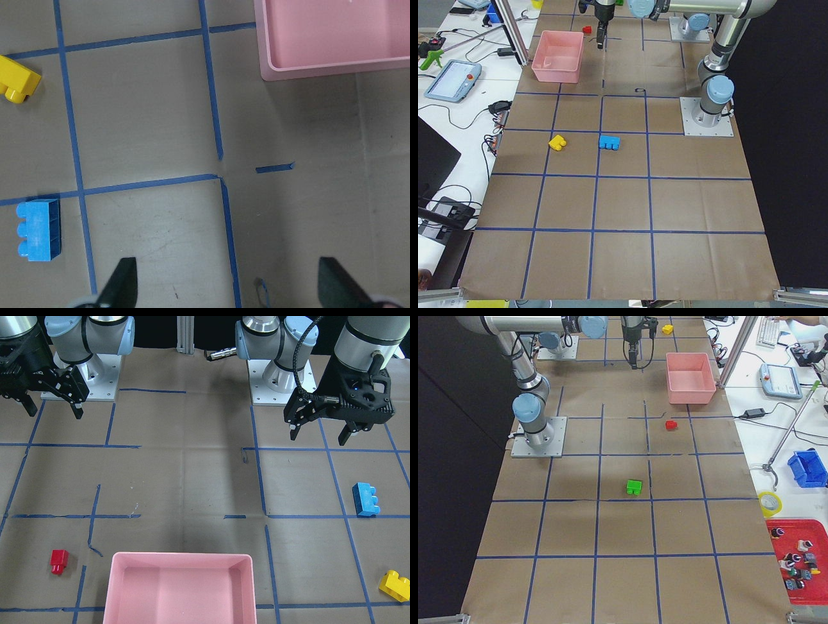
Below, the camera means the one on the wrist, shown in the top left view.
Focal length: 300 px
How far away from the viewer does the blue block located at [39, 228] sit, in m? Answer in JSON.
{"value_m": 0.472}

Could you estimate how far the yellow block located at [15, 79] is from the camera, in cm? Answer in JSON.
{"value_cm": 46.5}

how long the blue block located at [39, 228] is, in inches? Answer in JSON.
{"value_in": 3.9}

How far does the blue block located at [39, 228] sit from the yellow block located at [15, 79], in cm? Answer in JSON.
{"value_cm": 23.9}

